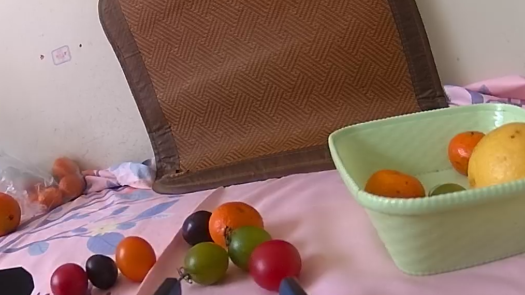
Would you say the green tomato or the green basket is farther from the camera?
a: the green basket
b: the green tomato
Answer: b: the green tomato
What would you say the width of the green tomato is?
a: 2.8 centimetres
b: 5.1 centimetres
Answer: a: 2.8 centimetres
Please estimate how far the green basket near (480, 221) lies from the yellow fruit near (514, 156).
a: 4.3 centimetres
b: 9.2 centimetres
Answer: a: 4.3 centimetres
